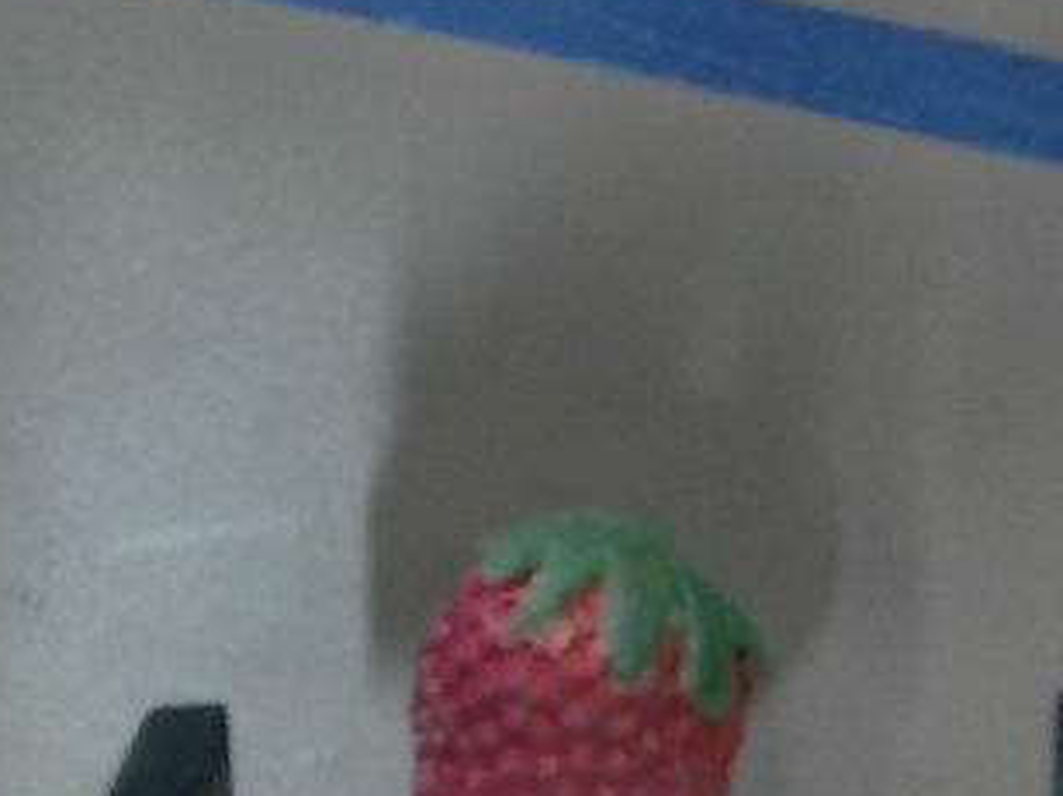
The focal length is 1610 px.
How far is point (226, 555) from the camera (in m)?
0.168
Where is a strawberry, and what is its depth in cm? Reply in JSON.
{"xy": [590, 673], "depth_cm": 13.6}
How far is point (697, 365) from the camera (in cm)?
15.9
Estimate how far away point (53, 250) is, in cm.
16.6
